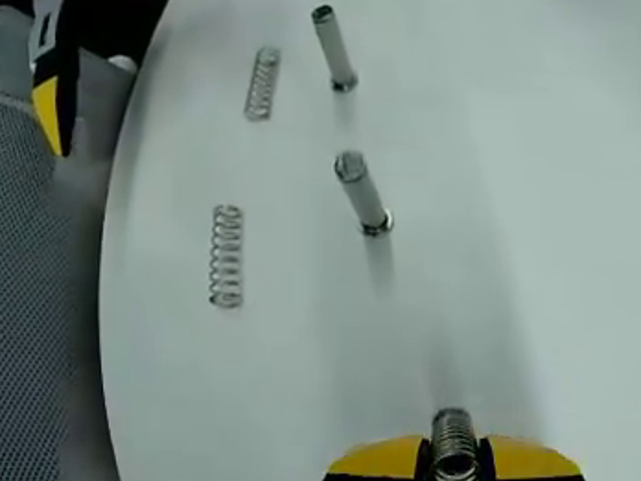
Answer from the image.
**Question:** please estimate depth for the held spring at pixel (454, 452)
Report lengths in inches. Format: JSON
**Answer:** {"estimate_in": 3.8}

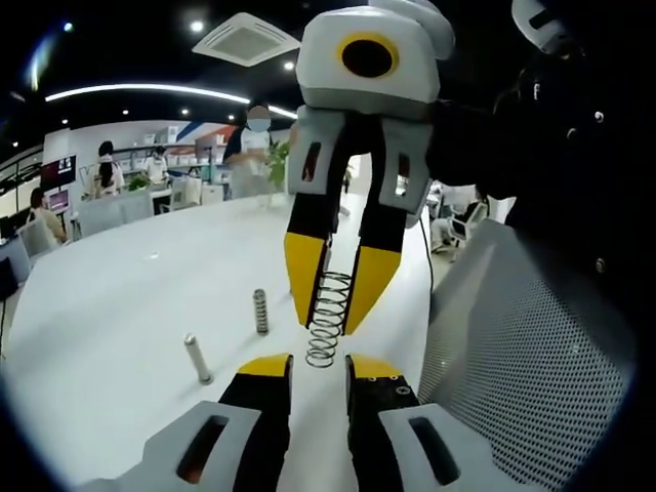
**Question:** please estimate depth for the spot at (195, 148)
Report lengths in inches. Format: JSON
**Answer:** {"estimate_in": 136.3}

